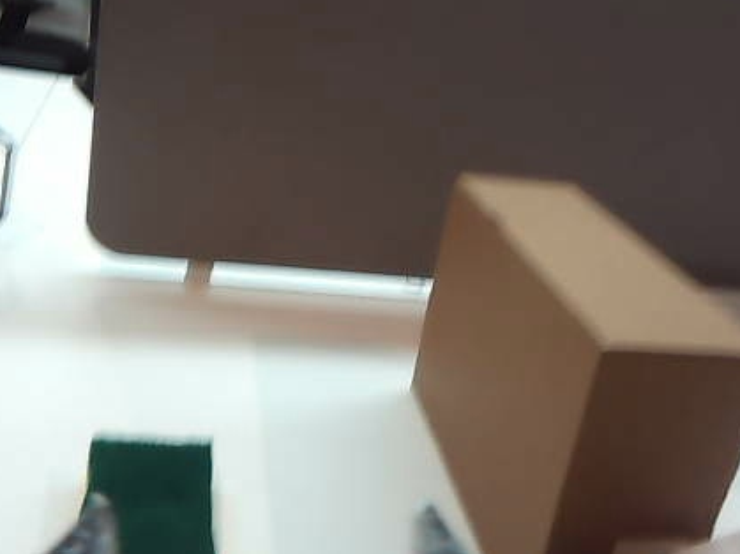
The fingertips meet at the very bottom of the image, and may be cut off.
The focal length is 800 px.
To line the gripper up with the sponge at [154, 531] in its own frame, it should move 3.4 inches left and 10.1 inches down.
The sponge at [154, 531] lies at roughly 16.0 inches from the camera.
